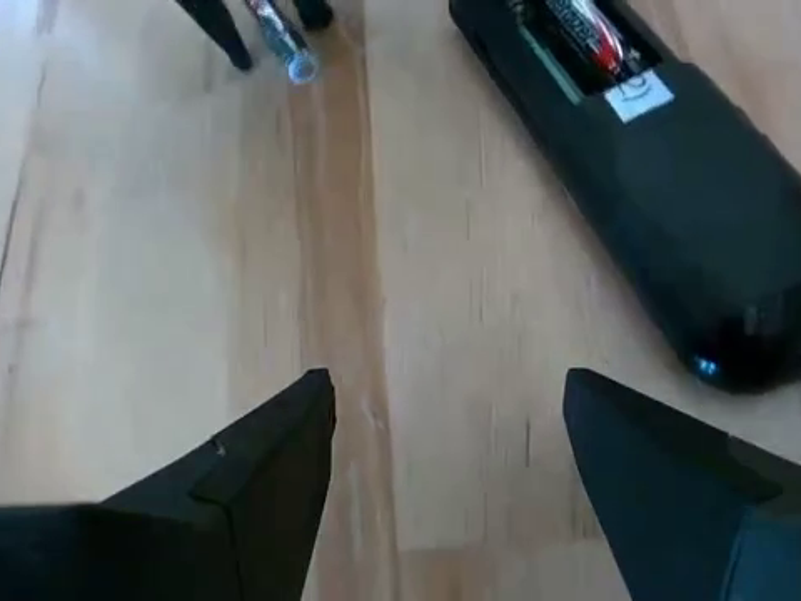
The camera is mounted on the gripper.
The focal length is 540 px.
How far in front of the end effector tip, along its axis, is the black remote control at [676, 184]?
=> 2.0 cm
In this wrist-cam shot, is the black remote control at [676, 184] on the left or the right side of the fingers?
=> right
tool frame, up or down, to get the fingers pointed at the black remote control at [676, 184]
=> up
